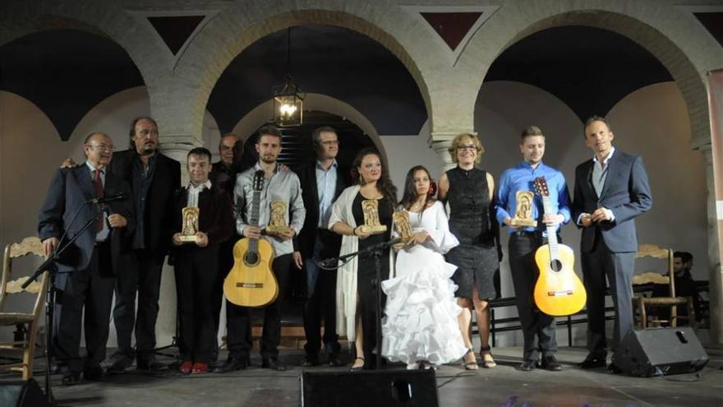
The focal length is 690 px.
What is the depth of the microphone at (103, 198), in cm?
400.4
